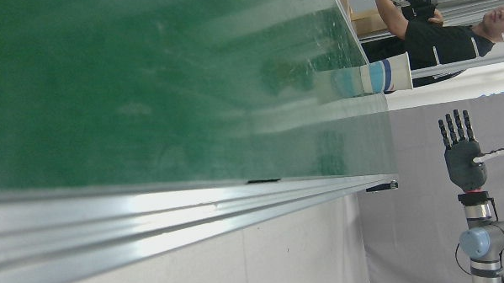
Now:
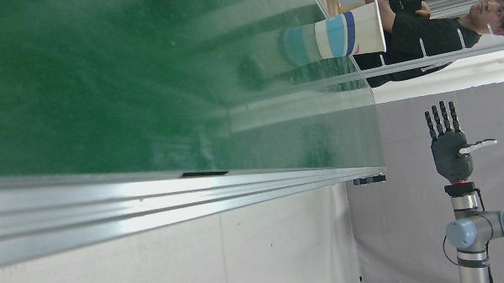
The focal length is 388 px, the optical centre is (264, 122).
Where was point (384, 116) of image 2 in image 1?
[396, 124]
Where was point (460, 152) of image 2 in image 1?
[474, 160]
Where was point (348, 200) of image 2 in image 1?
[359, 207]
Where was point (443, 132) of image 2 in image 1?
[457, 141]
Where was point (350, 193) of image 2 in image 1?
[361, 199]
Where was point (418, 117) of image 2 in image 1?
[431, 125]
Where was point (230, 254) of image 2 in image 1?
[249, 258]
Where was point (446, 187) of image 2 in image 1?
[459, 196]
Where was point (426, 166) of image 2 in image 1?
[438, 174]
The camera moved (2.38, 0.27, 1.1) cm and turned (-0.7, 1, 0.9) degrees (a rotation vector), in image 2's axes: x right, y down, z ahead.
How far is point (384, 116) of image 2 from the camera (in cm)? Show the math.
Same point in image 1: (396, 124)
Lens distortion: small
Corrected for the turn = (396, 124) rotated by (0.7, -1, -0.9) degrees = (388, 117)
Shift in x = 388 - 384 = 4 px, too small to triangulate
Depth by eye ~ 164.7 cm
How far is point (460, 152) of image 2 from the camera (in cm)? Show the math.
Same point in image 1: (474, 160)
Lens distortion: small
Corrected for the turn = (474, 160) rotated by (0.7, -1, -0.9) degrees = (466, 152)
Shift in x = 466 - 460 = 6 px, too small to triangulate
Depth by eye ~ 122.1 cm
